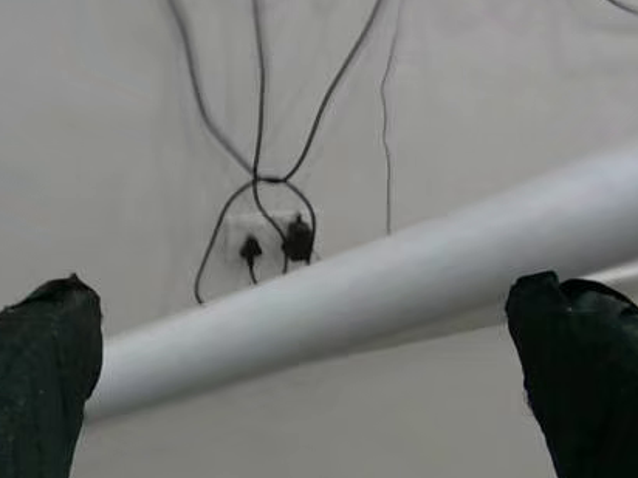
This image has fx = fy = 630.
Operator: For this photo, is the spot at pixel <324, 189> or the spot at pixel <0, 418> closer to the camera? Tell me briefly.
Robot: The spot at pixel <0, 418>, by the look of it.
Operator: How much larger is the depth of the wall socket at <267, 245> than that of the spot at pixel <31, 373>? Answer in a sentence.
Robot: I'd say 34.6 inches.
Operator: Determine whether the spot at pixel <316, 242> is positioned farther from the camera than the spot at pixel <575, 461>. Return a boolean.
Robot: True
